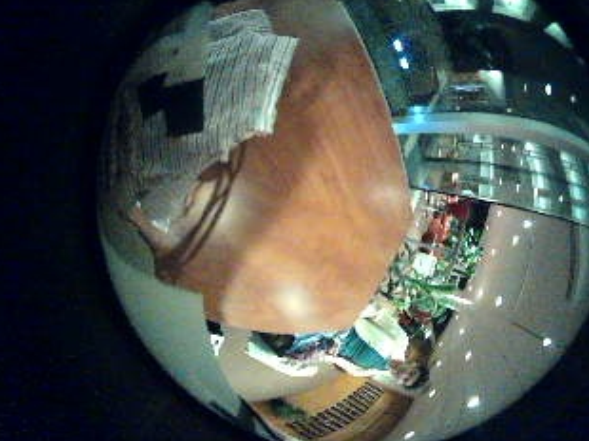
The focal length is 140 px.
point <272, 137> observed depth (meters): 0.19
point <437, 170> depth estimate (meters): 0.67
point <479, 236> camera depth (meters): 1.73
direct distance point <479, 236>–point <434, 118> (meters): 4.65
